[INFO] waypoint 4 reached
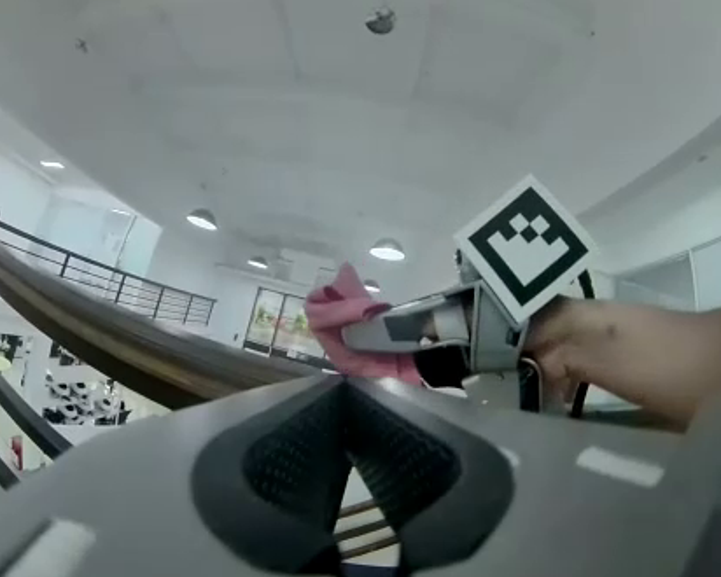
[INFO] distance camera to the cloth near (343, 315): 21 centimetres
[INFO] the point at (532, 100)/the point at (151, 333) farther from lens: the point at (532, 100)
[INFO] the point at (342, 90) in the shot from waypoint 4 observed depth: 243 centimetres
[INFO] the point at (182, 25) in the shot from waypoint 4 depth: 158 centimetres
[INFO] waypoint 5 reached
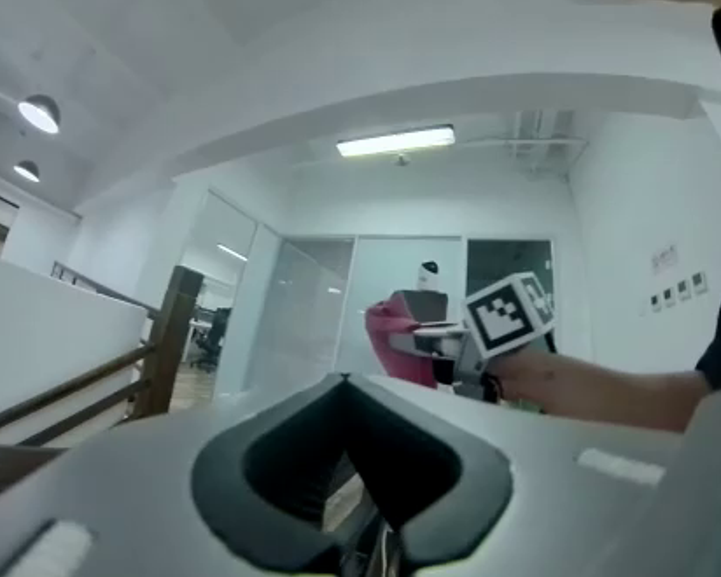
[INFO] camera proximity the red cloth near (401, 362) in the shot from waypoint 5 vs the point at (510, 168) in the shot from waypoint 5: the red cloth near (401, 362) in the shot from waypoint 5
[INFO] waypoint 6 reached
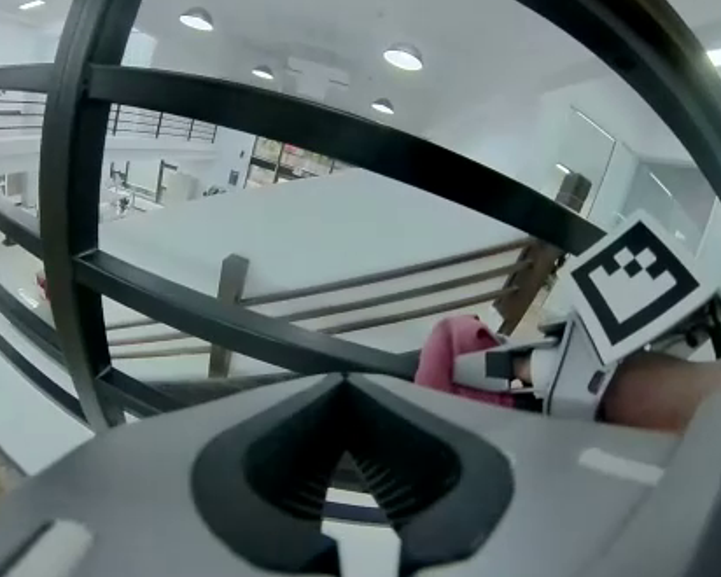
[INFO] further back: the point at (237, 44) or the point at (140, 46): the point at (237, 44)
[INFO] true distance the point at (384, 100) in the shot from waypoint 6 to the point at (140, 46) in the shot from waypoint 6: 512 centimetres
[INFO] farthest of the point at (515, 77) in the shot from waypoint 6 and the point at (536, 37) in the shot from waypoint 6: the point at (515, 77) in the shot from waypoint 6
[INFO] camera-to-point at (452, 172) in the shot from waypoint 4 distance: 346 centimetres
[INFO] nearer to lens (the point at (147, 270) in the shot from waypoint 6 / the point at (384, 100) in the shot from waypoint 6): the point at (147, 270) in the shot from waypoint 6
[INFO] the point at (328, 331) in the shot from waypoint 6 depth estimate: 186 centimetres
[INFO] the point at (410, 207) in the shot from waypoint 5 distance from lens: 288 centimetres
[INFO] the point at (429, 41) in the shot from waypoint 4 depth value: 172 centimetres
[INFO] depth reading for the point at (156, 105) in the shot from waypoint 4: 273 centimetres
